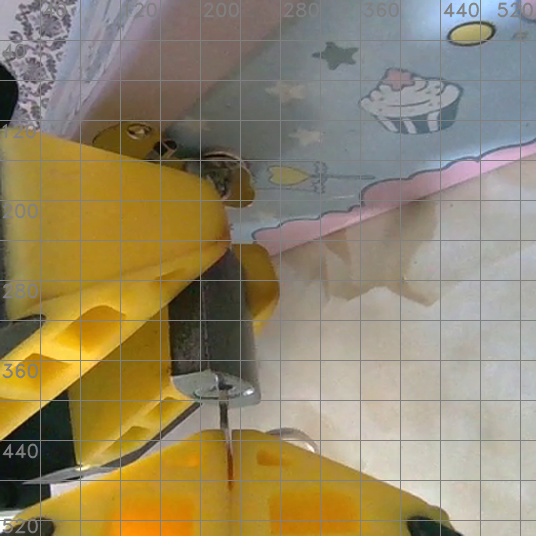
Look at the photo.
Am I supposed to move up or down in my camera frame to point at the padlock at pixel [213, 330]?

Up

